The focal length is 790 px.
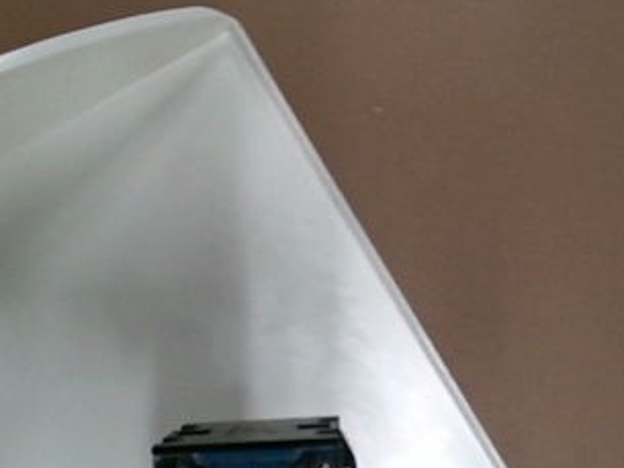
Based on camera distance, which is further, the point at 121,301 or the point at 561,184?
the point at 561,184

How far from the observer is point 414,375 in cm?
25.7

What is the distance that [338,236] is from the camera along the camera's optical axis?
26.2 cm

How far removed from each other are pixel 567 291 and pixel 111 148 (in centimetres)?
20.0

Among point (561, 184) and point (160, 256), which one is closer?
point (160, 256)

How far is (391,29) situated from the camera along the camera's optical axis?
35.3cm

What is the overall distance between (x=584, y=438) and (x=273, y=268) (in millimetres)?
169

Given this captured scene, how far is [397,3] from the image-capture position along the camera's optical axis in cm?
35.5

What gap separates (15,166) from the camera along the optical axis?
0.260m

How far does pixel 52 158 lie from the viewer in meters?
0.261

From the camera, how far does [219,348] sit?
0.838ft

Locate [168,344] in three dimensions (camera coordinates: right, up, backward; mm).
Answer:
(-46, -36, -255)

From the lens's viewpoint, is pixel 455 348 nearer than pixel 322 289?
No

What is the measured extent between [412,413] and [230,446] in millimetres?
131

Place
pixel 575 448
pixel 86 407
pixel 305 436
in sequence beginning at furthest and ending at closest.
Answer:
pixel 575 448 > pixel 86 407 > pixel 305 436

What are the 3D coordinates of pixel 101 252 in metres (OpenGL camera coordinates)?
(-0.068, -0.006, -0.258)

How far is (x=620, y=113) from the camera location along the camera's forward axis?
352 mm

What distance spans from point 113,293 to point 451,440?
0.120m

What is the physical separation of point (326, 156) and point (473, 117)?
0.219 ft

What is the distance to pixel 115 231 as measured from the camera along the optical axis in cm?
25.9

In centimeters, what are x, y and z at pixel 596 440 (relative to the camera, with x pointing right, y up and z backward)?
(12.4, -9.0, -33.4)

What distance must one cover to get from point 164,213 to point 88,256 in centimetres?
2.8

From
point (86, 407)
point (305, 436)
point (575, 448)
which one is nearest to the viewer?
point (305, 436)
